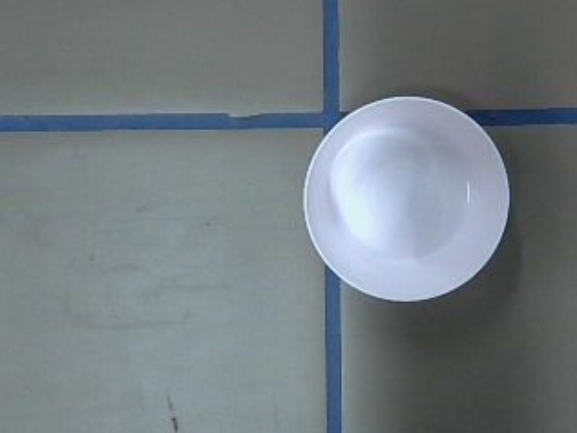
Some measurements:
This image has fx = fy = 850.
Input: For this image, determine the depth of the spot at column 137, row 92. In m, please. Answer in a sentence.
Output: As far as I can tell, the spot at column 137, row 92 is 0.537 m from the camera.
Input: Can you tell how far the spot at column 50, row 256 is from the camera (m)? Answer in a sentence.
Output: The photo places the spot at column 50, row 256 at a depth of 0.554 m.
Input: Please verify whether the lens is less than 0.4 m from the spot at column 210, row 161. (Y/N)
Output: N
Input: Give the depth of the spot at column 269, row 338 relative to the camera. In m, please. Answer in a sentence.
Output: As far as I can tell, the spot at column 269, row 338 is 0.552 m from the camera.
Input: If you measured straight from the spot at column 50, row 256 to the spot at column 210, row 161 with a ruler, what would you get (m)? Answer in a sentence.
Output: The spot at column 50, row 256 and the spot at column 210, row 161 sit about 0.119 m from each other.
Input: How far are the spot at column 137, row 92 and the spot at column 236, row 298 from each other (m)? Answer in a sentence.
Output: distance from the spot at column 137, row 92 to the spot at column 236, row 298 is roughly 0.145 m
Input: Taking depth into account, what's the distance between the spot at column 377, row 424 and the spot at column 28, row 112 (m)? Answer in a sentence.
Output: In the real scene, the spot at column 377, row 424 and the spot at column 28, row 112 are separated by 0.298 m, point to point.
